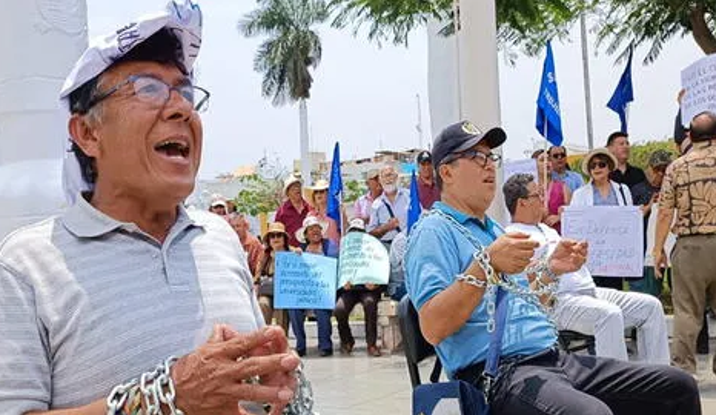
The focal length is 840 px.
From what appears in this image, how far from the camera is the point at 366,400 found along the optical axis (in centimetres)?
656

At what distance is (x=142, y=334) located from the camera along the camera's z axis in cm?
168

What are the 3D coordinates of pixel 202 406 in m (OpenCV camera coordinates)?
(-0.28, 0.36, 1.51)

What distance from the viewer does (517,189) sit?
4.89 meters

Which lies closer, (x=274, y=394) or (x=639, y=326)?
(x=274, y=394)

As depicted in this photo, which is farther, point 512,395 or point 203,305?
point 512,395

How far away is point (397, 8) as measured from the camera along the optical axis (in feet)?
30.5

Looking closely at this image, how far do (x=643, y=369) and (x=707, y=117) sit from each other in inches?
129

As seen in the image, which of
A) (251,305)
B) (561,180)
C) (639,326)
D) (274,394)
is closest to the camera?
(274,394)

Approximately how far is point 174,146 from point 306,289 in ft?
24.2

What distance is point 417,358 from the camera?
3.36 m

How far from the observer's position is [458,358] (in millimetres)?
3160

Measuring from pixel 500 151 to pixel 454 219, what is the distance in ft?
9.31

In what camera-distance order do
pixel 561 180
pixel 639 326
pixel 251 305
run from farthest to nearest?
pixel 561 180
pixel 639 326
pixel 251 305

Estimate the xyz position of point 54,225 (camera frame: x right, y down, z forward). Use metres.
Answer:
(-0.65, 0.04, 1.80)

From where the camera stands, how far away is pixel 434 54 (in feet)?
53.9

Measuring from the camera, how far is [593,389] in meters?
3.19

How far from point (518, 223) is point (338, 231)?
574 cm

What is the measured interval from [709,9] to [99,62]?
9.53 m

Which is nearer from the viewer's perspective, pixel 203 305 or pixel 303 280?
pixel 203 305

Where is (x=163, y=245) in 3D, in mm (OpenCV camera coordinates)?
(-424, 82, 1839)

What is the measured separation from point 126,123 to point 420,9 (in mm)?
7788

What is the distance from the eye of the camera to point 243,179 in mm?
56712
